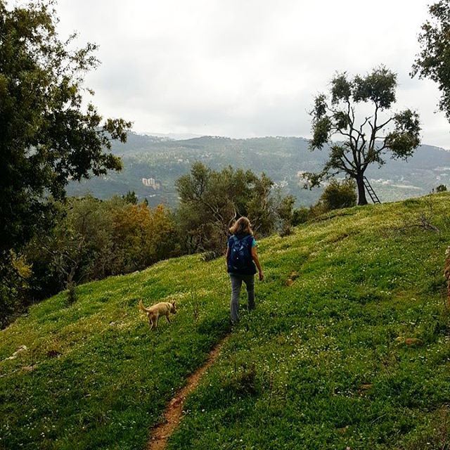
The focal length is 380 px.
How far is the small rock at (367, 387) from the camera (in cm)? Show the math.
Edge pixels: (360, 387), (372, 386)
Real size ~ 29.1 cm
Size in the image = sqrt((372 - 360)**2 + (387 - 386)**2) = 12 px
Distance = focal length * real size / size in the image = 380 * 29.1 / 12 = 921.5 cm
